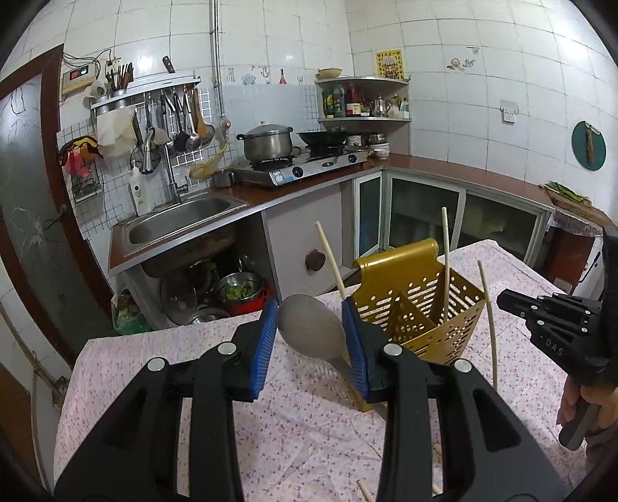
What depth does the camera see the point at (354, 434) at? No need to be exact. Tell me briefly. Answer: Estimated at 20 cm.
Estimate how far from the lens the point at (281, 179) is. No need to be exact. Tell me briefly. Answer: 100 cm or so.
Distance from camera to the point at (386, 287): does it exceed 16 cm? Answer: yes
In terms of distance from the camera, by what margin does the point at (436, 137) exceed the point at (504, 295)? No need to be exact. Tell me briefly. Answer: The point at (436, 137) sits 136 cm further back.
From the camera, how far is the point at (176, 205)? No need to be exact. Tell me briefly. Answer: I'd say 101 cm.
